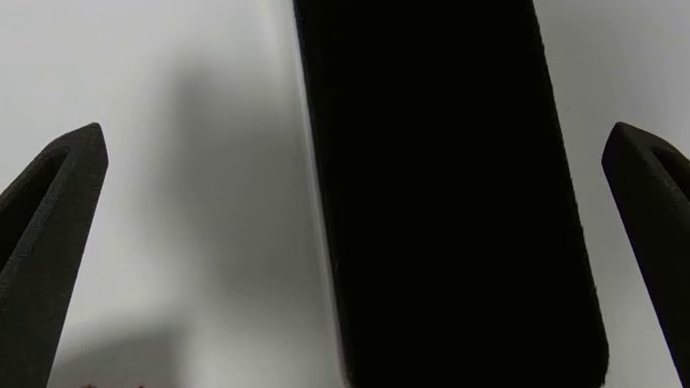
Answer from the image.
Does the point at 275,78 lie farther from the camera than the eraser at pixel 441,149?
yes
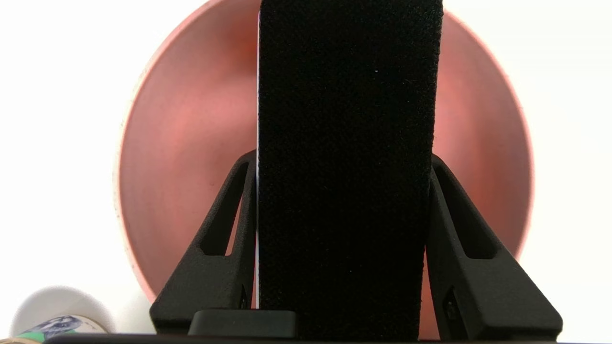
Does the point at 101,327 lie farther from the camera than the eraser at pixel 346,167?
yes
